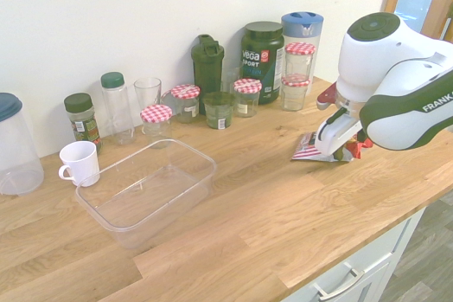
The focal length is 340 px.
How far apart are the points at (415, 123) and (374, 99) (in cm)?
6.3
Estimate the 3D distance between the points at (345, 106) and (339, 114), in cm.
1.9
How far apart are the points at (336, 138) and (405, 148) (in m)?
0.166
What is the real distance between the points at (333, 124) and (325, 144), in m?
0.041
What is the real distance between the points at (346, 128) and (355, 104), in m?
0.063
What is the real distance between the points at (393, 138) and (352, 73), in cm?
13.2
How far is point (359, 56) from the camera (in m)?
0.519
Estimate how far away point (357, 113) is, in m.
0.616
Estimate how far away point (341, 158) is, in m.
0.752
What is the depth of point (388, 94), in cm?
47.6
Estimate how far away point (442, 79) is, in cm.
39.7
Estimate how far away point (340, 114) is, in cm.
62.8
